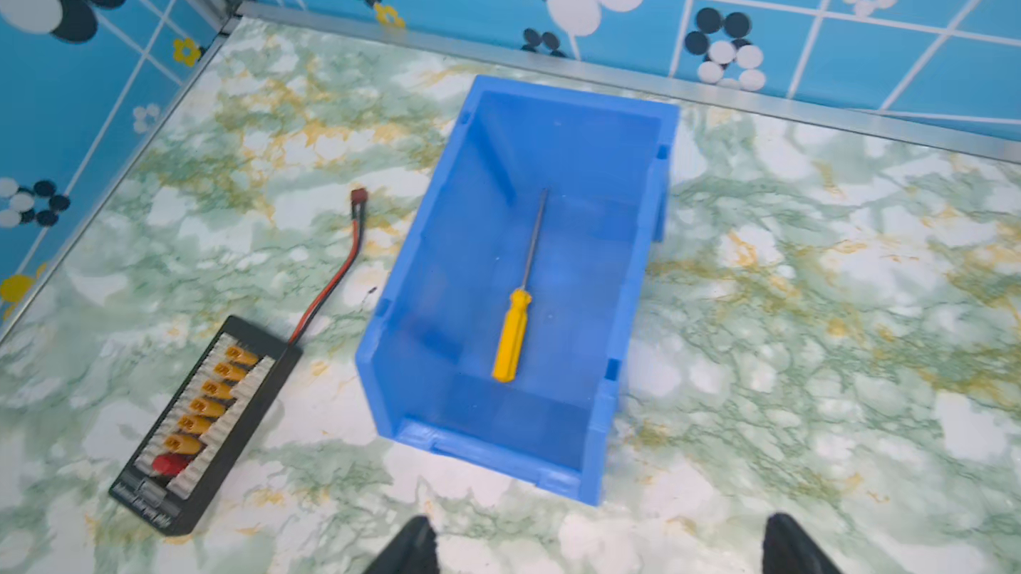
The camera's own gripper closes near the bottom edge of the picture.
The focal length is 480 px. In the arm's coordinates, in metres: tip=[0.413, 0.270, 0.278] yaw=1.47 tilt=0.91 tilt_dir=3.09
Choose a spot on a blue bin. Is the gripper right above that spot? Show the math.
Blue bin: at (406, 309)
Spot straight below the gripper: (595, 526)
Error right in the picture ≈ -0.116 m
Error up in the picture ≈ 0.115 m
Picture right, in the arm's axes = (cos(yaw), sin(yaw)) = (cos(1.47), sin(1.47)) = (0.101, 0.995)
Picture up, in the arm's axes = (-sin(yaw), cos(yaw)) = (-0.995, 0.101)
Move = error right · picture right + error up · picture up = -0.116 · (0.101, 0.995) + 0.115 · (-0.995, 0.101) = (-0.126, -0.104) m
Goal = tip + move = (0.413, 0.270) + (-0.126, -0.104) = (0.287, 0.166) m
Length of the move = √((-0.126)² + (-0.104)²) = 0.163 m
Lined up (within 0.02 m)? 0.163 ≥ 0.02, so no
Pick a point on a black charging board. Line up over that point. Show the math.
Black charging board: at (205, 421)
Spot straight below the gripper: (595, 526)
Error right in the picture ≈ -0.305 m
Error up in the picture ≈ 0.067 m
Picture right, in the arm's axes = (cos(yaw), sin(yaw)) = (cos(1.47), sin(1.47)) = (0.101, 0.995)
Picture up, in the arm's axes = (-sin(yaw), cos(yaw)) = (-0.995, 0.101)
Move = error right · picture right + error up · picture up = -0.305 · (0.101, 0.995) + 0.067 · (-0.995, 0.101) = (-0.097, -0.297) m
Goal = tip + move = (0.413, 0.270) + (-0.097, -0.297) = (0.316, -0.027) m
Length of the move = √((-0.097)² + (-0.297)²) = 0.312 m
Lined up to begin with (within 0.02 m)? 0.312 ≥ 0.02, so no
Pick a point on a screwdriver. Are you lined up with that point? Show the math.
Screwdriver: at (517, 318)
Spot straight below the gripper: (595, 526)
Error right in the picture ≈ -0.059 m
Error up in the picture ≈ 0.138 m
Picture right, in the arm's axes = (cos(yaw), sin(yaw)) = (cos(1.47), sin(1.47)) = (0.101, 0.995)
Picture up, in the arm's axes = (-sin(yaw), cos(yaw)) = (-0.995, 0.101)
Move = error right · picture right + error up · picture up = -0.059 · (0.101, 0.995) + 0.138 · (-0.995, 0.101) = (-0.143, -0.045) m
Goal = tip + move = (0.413, 0.270) + (-0.143, -0.045) = (0.270, 0.225) m
Length of the move = √((-0.143)² + (-0.045)²) = 0.150 m
Lined up (within 0.02 m)? 0.150 ≥ 0.02, so no
